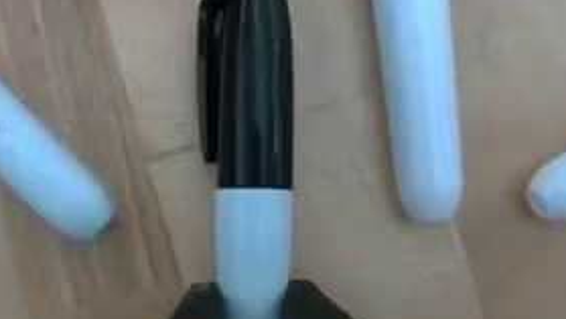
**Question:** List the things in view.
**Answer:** There is a black-capped white marker, three other white rounded objects, dark gripper tips and a brown surface with wood grain.

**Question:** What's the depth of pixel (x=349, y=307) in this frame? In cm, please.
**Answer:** 10.3

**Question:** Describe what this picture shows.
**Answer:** A close-up from above shows a white marker with a black cap between dark gripper tips, with other white rounded objects lying around it on a brown surface.

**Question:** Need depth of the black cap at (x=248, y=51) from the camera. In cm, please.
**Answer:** 9.4

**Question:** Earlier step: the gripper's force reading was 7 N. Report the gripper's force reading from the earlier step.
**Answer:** The force reading was 7 N.

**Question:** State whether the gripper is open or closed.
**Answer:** Partly open, around the marker

